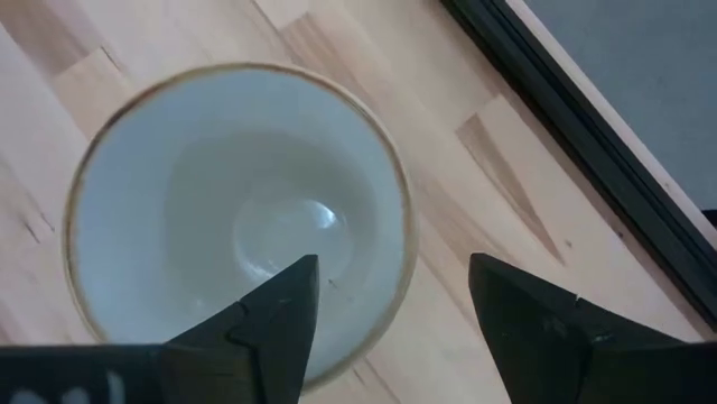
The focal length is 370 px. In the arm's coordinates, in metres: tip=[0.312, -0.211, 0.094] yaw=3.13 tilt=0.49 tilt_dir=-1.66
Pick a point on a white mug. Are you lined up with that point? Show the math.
White mug: at (289, 184)
Going straight down, the gripper lands at: (394, 265)
Offset right in the image ~ -0.043 m
Offset up in the image ~ 0.037 m
Image right, in the arm's axes = (cos(yaw), sin(yaw)) = (cos(3.13), sin(3.13)) = (-1.000, 0.012)
Image up, in the arm's axes = (-sin(yaw), cos(yaw)) = (-0.012, -1.000)
Move = offset right * image right + offset up * image up = -0.043 * (-1.000, 0.012) + 0.037 * (-0.012, -1.000) = (0.043, -0.038) m
New position = tip + move = (0.312, -0.211) + (0.043, -0.038) = (0.355, -0.249) m
Distance to move = sqrt(0.043**2 + (-0.038)**2) = 0.057 m
Lined up (within 0.02 m)? 0.057 >= 0.02, so no
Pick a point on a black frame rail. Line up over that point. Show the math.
Black frame rail: at (678, 247)
Going straight down, the gripper lands at: (394, 265)
Offset right in the image ~ 0.181 m
Offset up in the image ~ 0.006 m
Image right, in the arm's axes = (cos(yaw), sin(yaw)) = (cos(3.13), sin(3.13)) = (-1.000, 0.012)
Image up, in the arm's axes = (-sin(yaw), cos(yaw)) = (-0.012, -1.000)
Move = offset right * image right + offset up * image up = 0.181 * (-1.000, 0.012) + 0.006 * (-0.012, -1.000) = (-0.181, -0.004) m
New position = tip + move = (0.312, -0.211) + (-0.181, -0.004) = (0.131, -0.215) m
Distance to move = sqrt((-0.181)**2 + (-0.004)**2) = 0.181 m
Lined up before moving (within 0.02 m)? 0.181 >= 0.02, so no
